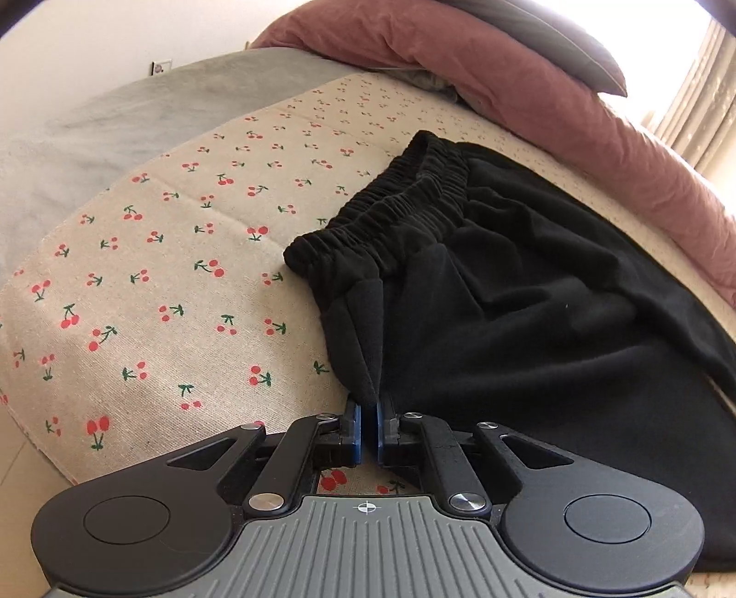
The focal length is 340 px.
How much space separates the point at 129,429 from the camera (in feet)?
0.39

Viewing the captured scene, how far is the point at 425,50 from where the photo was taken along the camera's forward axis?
485 mm

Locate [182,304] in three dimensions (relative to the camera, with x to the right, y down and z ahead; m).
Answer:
(-0.100, -0.007, 0.165)

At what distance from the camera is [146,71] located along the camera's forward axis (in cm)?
74.3

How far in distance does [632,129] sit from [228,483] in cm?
81.8

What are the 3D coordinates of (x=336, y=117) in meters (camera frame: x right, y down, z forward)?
(-0.039, -0.242, 0.365)

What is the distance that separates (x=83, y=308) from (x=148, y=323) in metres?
0.04

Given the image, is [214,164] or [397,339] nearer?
[397,339]

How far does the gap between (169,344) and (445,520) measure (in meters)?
0.15

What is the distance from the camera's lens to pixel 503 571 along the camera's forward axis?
4.0 centimetres

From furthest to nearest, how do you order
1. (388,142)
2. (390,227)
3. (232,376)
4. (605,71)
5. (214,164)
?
(605,71), (388,142), (214,164), (390,227), (232,376)

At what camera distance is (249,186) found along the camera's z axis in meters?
0.24

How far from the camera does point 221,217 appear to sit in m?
0.21

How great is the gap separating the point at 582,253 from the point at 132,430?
33.9 centimetres

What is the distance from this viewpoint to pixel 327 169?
0.28m

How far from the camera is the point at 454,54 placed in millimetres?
476

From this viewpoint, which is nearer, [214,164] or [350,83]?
[214,164]

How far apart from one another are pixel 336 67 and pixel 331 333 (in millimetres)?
573

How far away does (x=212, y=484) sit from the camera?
0.06m

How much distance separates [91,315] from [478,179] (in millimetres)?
328

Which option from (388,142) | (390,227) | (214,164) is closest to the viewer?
(390,227)

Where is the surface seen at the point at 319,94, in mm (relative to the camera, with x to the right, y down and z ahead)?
(-69, -308, 400)

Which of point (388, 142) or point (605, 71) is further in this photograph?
point (605, 71)
